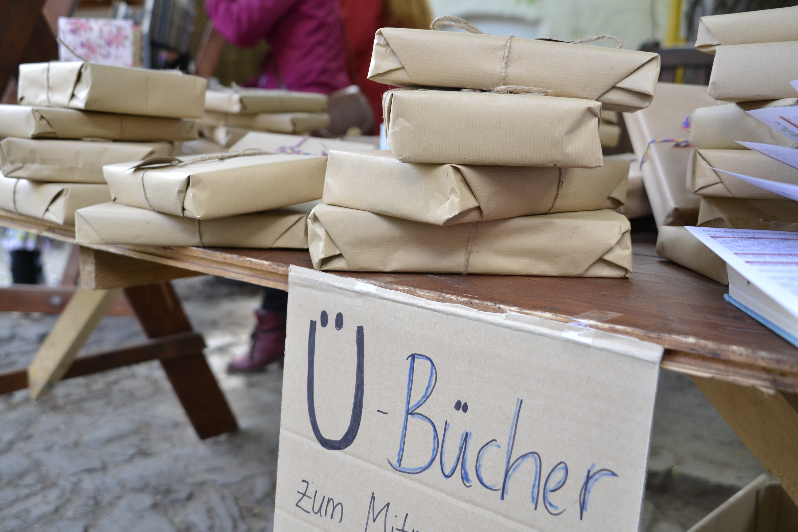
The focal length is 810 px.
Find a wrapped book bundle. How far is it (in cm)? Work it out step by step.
Position in the image: (477, 172)
Edges: (327, 182), (627, 159)
Size in pixels = √((627 - 327)² + (182 - 159)²) = 301 px
Real size ≈ 21.0 cm
Depth = focal length × real size / size in pixels = 810 × 21.0 / 301 = 56.5 cm
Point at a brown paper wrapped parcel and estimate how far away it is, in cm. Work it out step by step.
Position in the image: (473, 244)
Edges: (308, 242), (629, 246)
Size in pixels = √((629 - 308)² + (246 - 242)²) = 321 px
Real size ≈ 23.2 cm
Depth = focal length × real size / size in pixels = 810 × 23.2 / 321 = 58.5 cm
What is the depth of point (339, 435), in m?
0.562
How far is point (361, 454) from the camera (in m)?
0.552
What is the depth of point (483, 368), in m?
0.506
